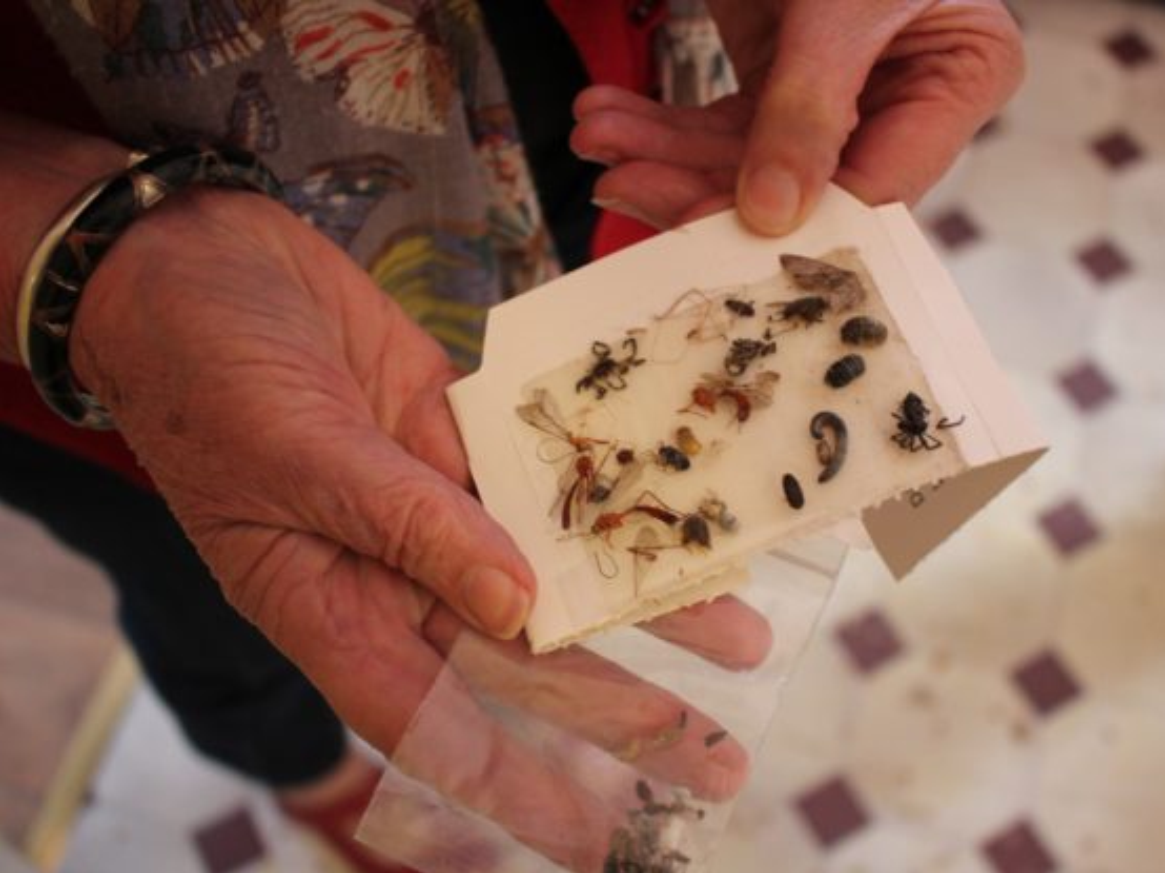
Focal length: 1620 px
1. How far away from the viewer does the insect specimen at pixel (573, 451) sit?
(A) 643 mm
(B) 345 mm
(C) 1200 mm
B
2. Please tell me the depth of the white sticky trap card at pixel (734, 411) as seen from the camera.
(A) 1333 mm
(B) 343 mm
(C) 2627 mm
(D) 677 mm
B
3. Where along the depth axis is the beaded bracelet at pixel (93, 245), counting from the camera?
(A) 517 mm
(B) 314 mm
B
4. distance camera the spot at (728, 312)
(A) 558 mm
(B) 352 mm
B
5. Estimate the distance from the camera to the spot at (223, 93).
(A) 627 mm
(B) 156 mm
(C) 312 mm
C
